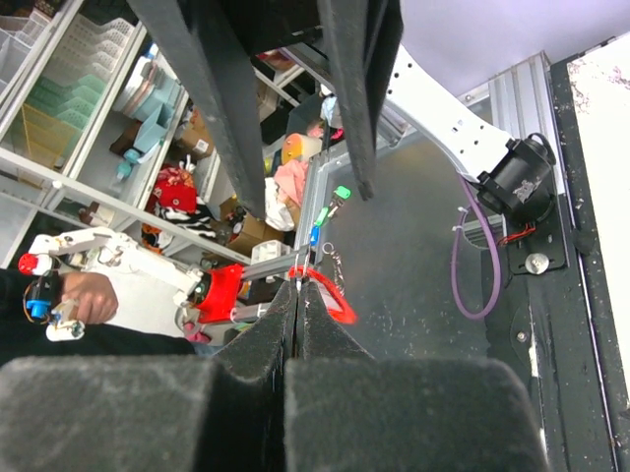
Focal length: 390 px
(1) Are the camera and the surface at (559, 123) more than 30 cm apart?
Solution: Yes
(2) between the surface at (406, 352) and the surface at (552, 430) which is further from camera
Answer in a sentence.
Solution: The surface at (406, 352) sits farther back.
(3) The surface at (614, 234): less than 100 cm from camera?
Solution: Yes
(4) How far into the scene is the surface at (139, 296), counting from the camera? Answer in a sentence.
Solution: It's roughly 221.3 cm from the lens.
(5) Please determine whether the surface at (526, 66) is closer to the camera than the surface at (137, 177).
Solution: Yes
(6) Let me check the distance from the surface at (406, 352) to the surface at (614, 234). Tell me briefly.
Solution: Looks like 32.6 cm.
